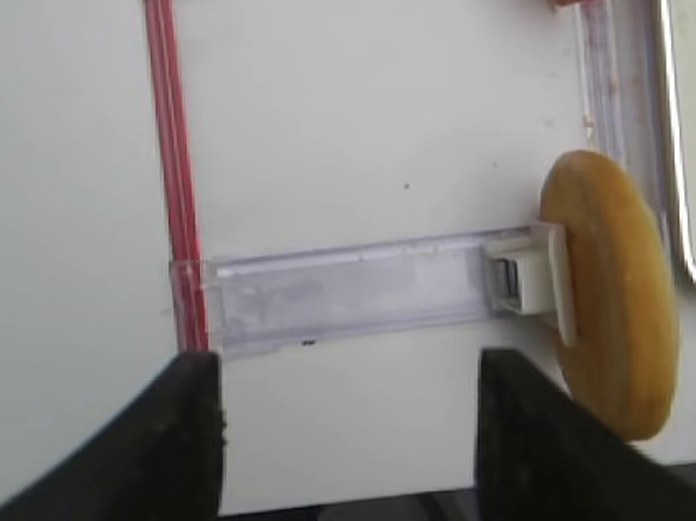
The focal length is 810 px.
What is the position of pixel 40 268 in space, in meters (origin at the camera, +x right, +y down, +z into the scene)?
(-0.116, 0.003, 0.307)

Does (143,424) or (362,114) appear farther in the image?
(362,114)

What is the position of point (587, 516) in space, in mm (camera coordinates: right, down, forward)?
(22, 23, 75)

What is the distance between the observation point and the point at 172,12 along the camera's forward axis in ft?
0.99

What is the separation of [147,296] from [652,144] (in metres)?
0.20

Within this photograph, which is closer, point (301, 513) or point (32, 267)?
point (32, 267)

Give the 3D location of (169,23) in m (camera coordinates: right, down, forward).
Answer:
(-0.067, -0.089, 0.302)

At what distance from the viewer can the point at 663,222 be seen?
0.31 m

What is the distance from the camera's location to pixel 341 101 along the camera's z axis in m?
0.31

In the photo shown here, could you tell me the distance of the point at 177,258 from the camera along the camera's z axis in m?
0.31

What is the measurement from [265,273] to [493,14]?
13.3 cm

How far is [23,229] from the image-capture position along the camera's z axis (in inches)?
12.03

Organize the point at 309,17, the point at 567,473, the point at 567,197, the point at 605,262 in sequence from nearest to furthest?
the point at 567,473
the point at 605,262
the point at 567,197
the point at 309,17

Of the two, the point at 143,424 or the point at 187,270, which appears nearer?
the point at 143,424

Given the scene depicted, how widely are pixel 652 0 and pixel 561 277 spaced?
0.12m

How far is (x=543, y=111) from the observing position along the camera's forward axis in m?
0.31

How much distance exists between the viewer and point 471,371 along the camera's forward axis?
0.32m

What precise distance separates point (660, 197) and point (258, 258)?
0.16 m

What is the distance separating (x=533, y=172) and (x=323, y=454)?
0.14 metres

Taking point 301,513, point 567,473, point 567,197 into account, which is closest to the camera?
point 567,473

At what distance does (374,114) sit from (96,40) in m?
0.11

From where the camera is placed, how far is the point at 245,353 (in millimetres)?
314

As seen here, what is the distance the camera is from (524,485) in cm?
9.6
